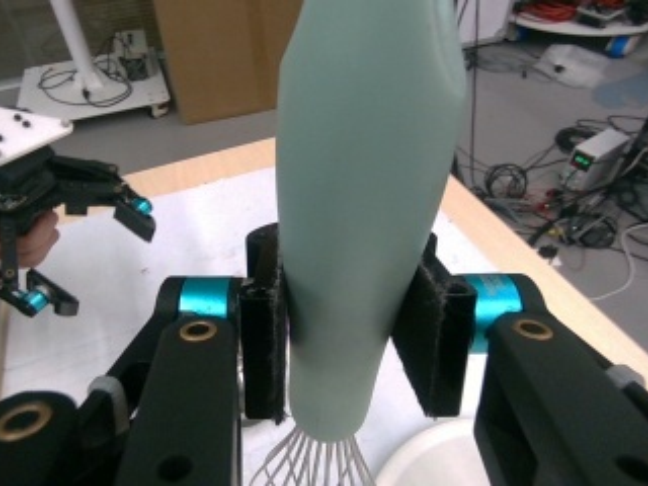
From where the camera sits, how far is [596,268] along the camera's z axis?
136.0 centimetres

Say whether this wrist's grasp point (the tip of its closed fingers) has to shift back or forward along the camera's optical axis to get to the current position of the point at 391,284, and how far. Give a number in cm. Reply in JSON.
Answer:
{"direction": "back", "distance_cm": 3.1}

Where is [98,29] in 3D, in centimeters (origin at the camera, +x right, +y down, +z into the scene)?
(-112.8, -106.8, 210.4)

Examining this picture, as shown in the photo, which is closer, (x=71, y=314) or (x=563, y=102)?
(x=71, y=314)

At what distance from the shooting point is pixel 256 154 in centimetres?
66.4

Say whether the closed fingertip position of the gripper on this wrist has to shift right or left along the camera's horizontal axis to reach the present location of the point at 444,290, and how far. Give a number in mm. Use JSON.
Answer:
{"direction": "right", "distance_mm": 20}

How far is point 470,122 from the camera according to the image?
195.2 cm

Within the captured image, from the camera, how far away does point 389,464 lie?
1.106ft

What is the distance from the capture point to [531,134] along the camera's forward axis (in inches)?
74.09

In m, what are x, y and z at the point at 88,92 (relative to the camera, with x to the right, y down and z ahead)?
(-1.080, -0.691, 1.929)

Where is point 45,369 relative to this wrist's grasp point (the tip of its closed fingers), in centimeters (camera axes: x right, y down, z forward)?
(-26.5, 11.4, 28.5)

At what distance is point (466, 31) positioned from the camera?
221.9 centimetres

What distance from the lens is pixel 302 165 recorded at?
6.8 cm

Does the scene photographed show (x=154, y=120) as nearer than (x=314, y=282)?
No

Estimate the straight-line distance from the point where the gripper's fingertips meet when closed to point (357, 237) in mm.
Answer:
42

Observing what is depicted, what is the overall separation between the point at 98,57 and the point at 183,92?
704mm

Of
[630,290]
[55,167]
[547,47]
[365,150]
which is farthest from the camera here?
[547,47]

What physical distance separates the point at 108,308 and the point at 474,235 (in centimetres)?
42.2

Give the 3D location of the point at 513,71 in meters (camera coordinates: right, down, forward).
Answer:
(0.955, -0.869, 2.295)

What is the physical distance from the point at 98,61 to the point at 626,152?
89.60 inches

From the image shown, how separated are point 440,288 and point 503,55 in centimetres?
271.6

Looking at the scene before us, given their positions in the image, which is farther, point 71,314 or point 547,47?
point 547,47

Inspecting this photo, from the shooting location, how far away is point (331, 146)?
63 millimetres

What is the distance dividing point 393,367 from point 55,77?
2337mm

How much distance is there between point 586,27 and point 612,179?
1.224 metres

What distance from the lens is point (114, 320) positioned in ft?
1.435

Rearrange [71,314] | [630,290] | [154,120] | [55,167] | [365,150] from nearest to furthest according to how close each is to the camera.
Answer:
1. [365,150]
2. [71,314]
3. [55,167]
4. [630,290]
5. [154,120]
